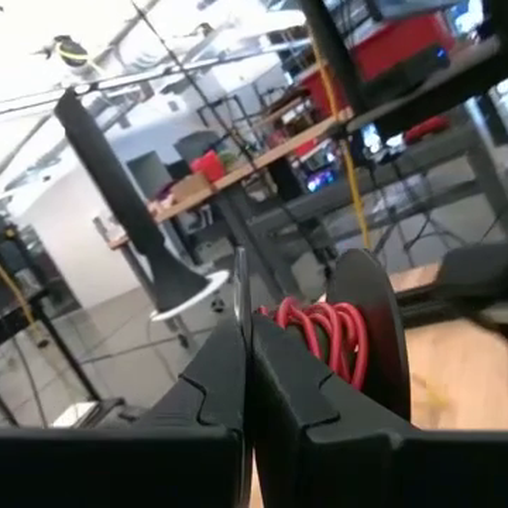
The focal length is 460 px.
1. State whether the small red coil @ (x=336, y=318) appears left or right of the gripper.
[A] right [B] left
A
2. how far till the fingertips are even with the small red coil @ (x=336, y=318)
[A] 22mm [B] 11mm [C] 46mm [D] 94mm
B
